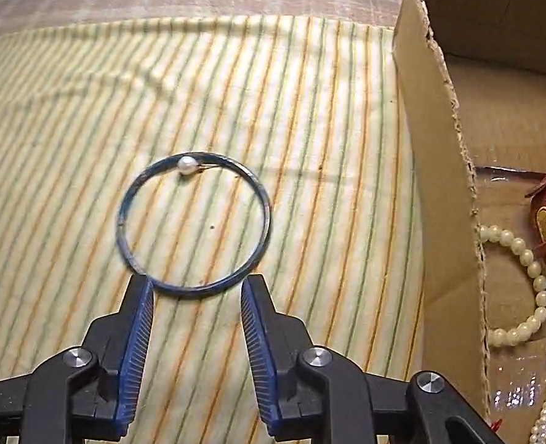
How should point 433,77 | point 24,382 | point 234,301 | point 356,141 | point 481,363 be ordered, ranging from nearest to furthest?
point 24,382 < point 481,363 < point 433,77 < point 234,301 < point 356,141

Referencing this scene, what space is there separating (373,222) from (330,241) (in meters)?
0.022

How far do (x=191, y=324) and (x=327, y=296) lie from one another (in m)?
0.057

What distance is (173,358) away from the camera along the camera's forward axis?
0.475 feet

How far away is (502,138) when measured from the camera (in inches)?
6.98

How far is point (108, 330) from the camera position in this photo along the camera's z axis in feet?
0.268

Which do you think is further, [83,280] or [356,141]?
[356,141]

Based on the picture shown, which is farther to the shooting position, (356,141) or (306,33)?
(306,33)

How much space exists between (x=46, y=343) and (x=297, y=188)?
0.136 metres

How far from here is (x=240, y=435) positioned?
0.441ft

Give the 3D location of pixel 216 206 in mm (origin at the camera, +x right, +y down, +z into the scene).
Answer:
(-25, -7, 169)

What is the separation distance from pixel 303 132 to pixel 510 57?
15.3 cm

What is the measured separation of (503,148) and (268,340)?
0.547 ft

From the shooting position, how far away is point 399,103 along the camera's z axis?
0.190 metres

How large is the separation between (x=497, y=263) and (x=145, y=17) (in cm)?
25.6

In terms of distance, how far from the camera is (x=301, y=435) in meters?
0.070

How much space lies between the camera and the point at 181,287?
153mm

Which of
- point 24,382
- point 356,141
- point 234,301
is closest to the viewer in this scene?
point 24,382

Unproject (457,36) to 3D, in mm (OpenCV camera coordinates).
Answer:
(114, -103, 186)

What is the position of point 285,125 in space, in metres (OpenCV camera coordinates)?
(0.007, -0.048, 0.185)

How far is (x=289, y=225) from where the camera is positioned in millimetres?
166

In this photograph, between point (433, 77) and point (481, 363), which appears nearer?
point (481, 363)

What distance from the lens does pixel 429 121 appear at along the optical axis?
14.3 cm
